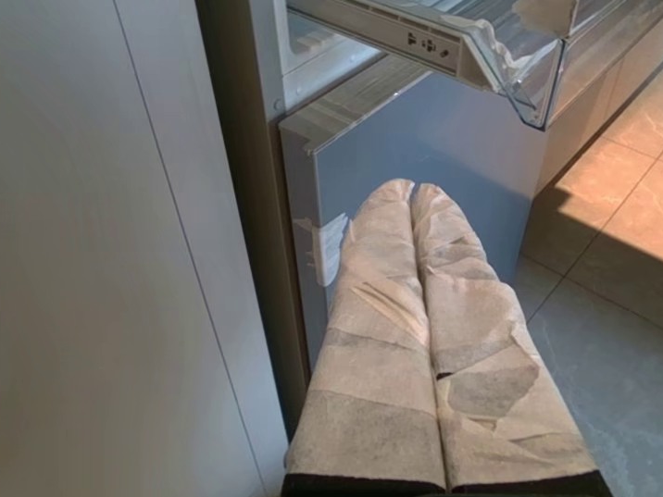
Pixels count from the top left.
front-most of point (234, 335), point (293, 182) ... point (293, 182)
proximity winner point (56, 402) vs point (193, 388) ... point (56, 402)
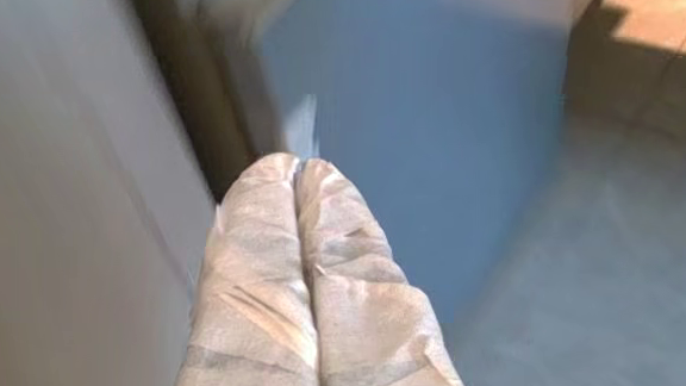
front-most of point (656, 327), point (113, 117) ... point (113, 117)
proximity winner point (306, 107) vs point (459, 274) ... point (306, 107)
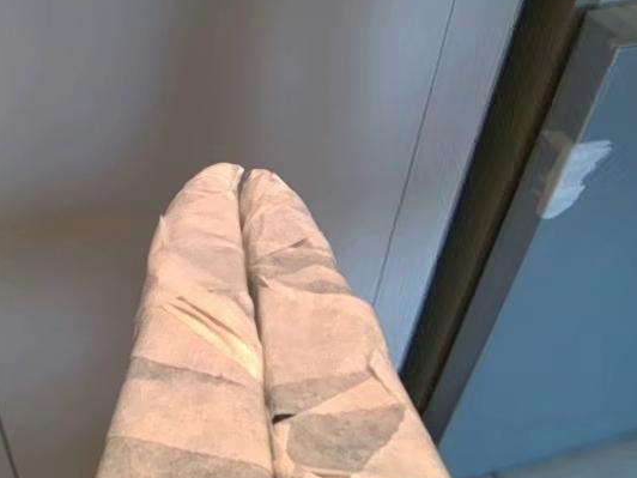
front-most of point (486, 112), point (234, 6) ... point (234, 6)
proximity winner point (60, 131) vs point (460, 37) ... point (60, 131)
